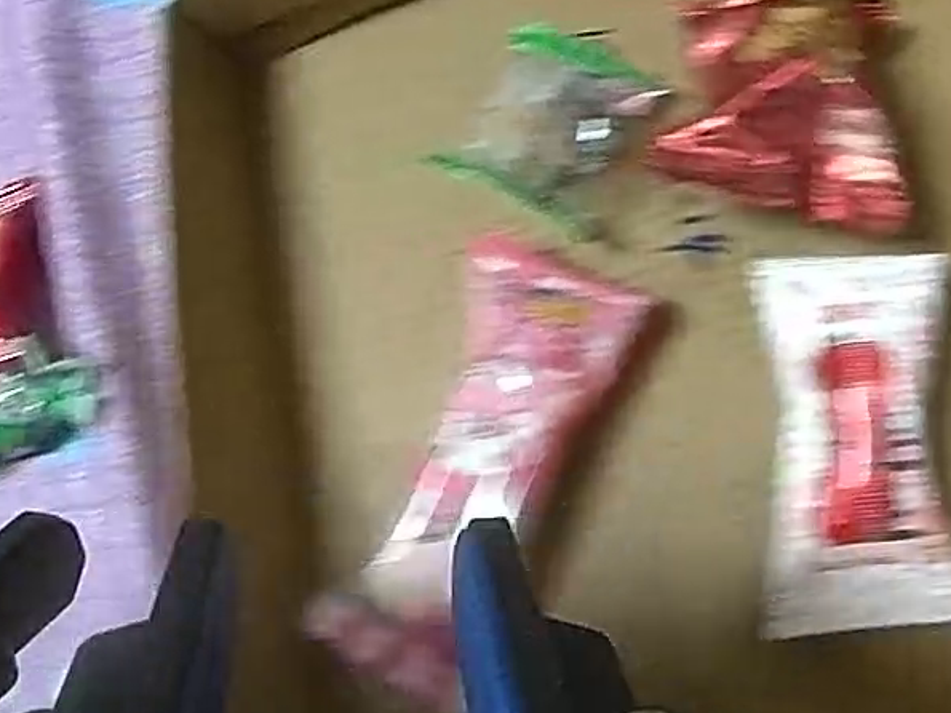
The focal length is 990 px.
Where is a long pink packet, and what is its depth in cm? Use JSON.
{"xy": [515, 400], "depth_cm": 19.3}
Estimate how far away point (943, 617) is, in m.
0.151
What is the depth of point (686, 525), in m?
0.188
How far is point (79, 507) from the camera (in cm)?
25.3
